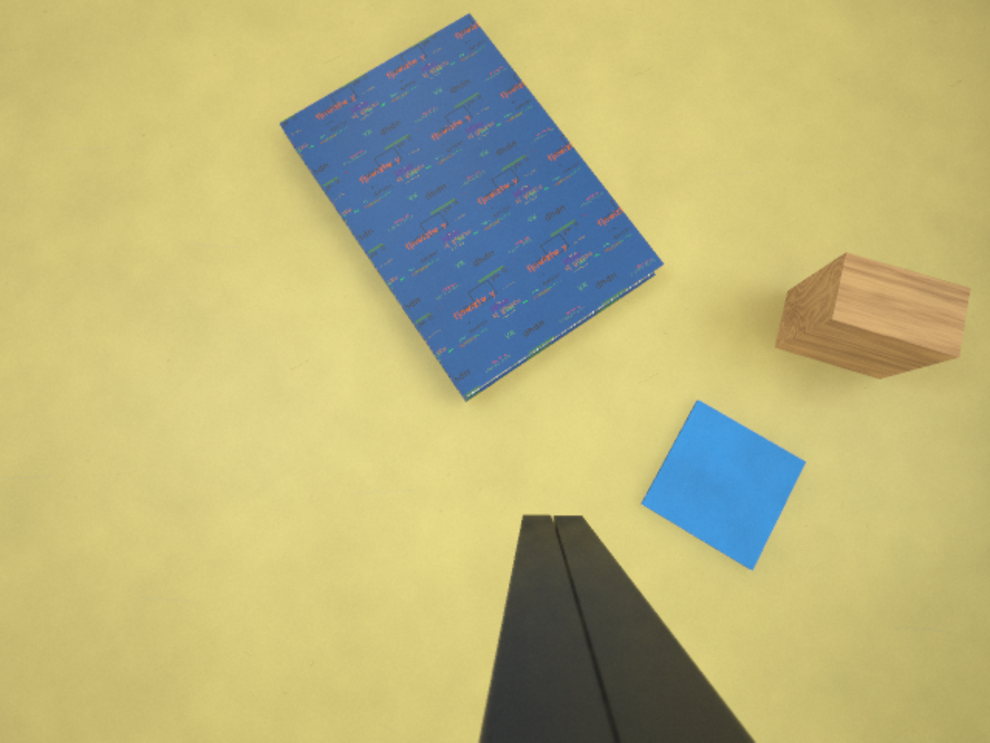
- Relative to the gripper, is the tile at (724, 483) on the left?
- no
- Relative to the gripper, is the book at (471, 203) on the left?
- yes
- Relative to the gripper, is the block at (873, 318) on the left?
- no
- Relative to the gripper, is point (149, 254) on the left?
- yes
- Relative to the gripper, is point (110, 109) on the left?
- yes
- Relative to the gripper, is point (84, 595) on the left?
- yes
